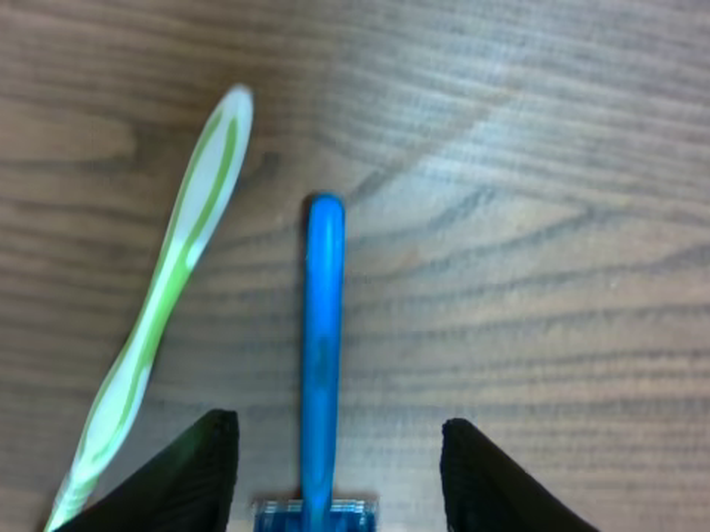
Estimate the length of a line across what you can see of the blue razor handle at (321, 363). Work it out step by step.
Real size ≈ 1.1 cm
Opposite edges: (303, 362), (338, 364)
Size in pixels = √((338 − 303)² + (364 − 362)²) = 35 px
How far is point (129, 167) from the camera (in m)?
0.133
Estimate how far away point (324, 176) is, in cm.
13.6
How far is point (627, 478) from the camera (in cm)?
16.6
